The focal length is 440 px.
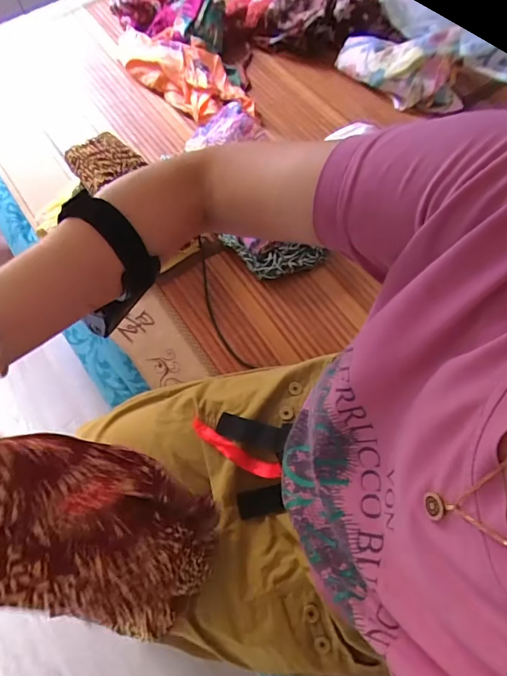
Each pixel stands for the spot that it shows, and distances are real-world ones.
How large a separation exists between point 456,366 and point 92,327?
0.915ft

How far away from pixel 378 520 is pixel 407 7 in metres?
1.312

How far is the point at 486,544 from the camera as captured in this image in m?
0.212

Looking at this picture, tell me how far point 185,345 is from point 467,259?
1.858 ft

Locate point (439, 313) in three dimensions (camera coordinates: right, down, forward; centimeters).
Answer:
(10.3, -1.3, 24.2)

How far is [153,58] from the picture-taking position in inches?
38.80

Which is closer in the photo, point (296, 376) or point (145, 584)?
point (145, 584)

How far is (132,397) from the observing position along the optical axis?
0.693 metres

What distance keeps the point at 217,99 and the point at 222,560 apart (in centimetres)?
88.7

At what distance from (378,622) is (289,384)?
1.109ft

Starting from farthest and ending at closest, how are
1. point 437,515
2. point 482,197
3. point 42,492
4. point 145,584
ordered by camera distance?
point 145,584
point 42,492
point 437,515
point 482,197

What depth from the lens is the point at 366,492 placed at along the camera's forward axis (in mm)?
318

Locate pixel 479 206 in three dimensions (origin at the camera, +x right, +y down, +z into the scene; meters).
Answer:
(0.110, -0.064, 0.214)

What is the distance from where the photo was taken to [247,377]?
63.6 centimetres

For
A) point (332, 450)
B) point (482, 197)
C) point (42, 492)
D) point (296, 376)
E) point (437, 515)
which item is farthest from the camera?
point (296, 376)

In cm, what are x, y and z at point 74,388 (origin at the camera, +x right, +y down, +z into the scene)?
(-54.5, 15.2, 133.3)

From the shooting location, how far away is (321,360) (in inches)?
24.16

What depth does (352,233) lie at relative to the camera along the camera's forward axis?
0.271m

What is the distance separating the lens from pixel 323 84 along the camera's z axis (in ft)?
3.169

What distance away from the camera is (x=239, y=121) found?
2.651 ft

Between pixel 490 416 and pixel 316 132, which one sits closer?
pixel 490 416

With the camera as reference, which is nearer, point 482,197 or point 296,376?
point 482,197

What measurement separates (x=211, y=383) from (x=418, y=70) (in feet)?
2.594
